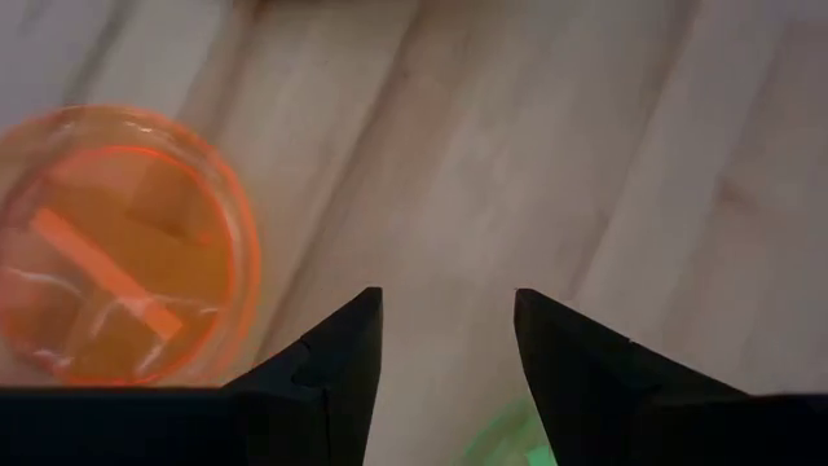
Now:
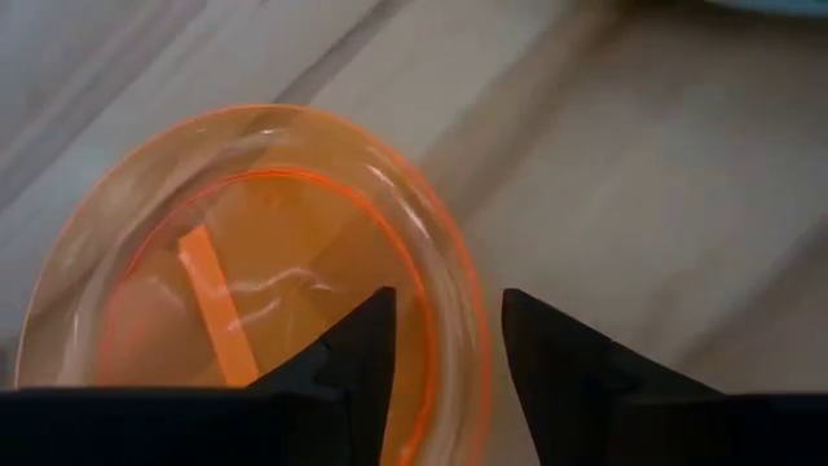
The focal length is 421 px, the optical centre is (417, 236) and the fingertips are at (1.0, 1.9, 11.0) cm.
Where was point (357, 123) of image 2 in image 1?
[130, 101]
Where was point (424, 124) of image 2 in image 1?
[173, 92]
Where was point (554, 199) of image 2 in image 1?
[259, 117]
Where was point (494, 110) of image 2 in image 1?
[211, 74]
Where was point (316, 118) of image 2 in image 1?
[99, 109]
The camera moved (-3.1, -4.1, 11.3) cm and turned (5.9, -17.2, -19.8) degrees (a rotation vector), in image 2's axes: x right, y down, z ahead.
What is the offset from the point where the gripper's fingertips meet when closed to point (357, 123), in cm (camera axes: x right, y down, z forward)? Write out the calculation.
Match in image 1: (130, 101)
Lens distortion: small, but the point shifts too little to triangulate reliably
Depth by eye: about 13.0 cm
Right of the camera = (x - centre x) * depth / focal length = (357 - 417) * 13.0 / 421 = -1.9 cm
Down from the camera = (y - centre y) * depth / focal length = (123 - 236) * 13.0 / 421 = -3.5 cm
From the fingertips = (right, down, depth) - fingertips = (-1.9, -3.5, 13.0) - (1.0, 1.9, 11.0) = (-2.9, -5.4, 2.0) cm
Between the fingers? no
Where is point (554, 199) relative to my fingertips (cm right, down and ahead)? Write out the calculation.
Match in image 1: (259, 117)
Lens distortion: small
With the camera's turn undone = (259, 117) rotated by (-5.9, 17.2, 19.8) degrees = (430, 145)
Disparity in x = 430 - 554 = -124 px
Pixels from centre = 430 - 417 = 13 px
Depth = (focal length * move right - pixels from centre * move ahead) / disparity = (421 * (-3.1) - 13 * 11.3) / (-124) = (-1305.1 - 146.9) / (-124) = -1452 / (-124) = 11.7 cm
Right of the camera = (x - centre x) * depth / focal length = (554 - 417) * 11.7 / 421 = 3.8 cm
Down from the camera = (y - centre y) * depth / focal length = (199 - 236) * 11.7 / 421 = -1.0 cm
From the fingertips = (right, down, depth) - fingertips = (3.8, -1.0, 11.7) - (1.0, 1.9, 11.0) = (2.8, -2.9, 0.7) cm
Between the fingers? no
